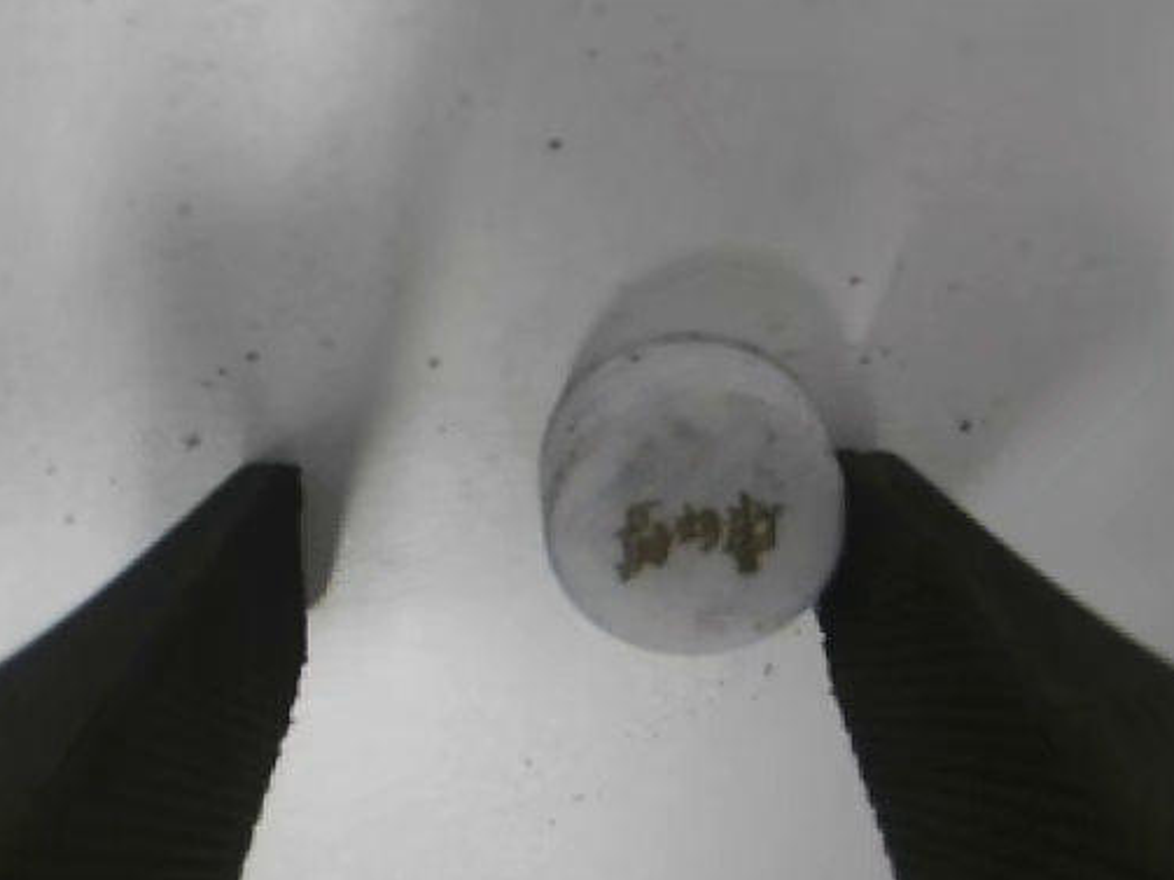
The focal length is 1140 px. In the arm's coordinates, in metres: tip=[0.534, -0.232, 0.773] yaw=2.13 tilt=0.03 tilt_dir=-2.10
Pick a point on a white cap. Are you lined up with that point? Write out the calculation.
White cap: pixel (692, 498)
Spot straight below the gripper: (568, 542)
Error right in the picture ≈ 0.012 m
Error up in the picture ≈ 0.013 m
Picture right, in the arm's axes = (cos(yaw), sin(yaw)) = (cos(2.13), sin(2.13)) = (-0.531, 0.848)
Picture up, in the arm's axes = (-sin(yaw), cos(yaw)) = (-0.848, -0.531)
Move = error right × picture right + error up × picture up = 0.012 × (-0.531, 0.848) + 0.013 × (-0.848, -0.531) = (-0.017, 0.003) m
New position = tip + move = (0.534, -0.232) + (-0.017, 0.003) = (0.517, -0.229) m
Length of the move = √((-0.017)² + 0.003²) = 0.017 m
Lined up (within 0.02 m)? 0.017 < 0.02, so yes
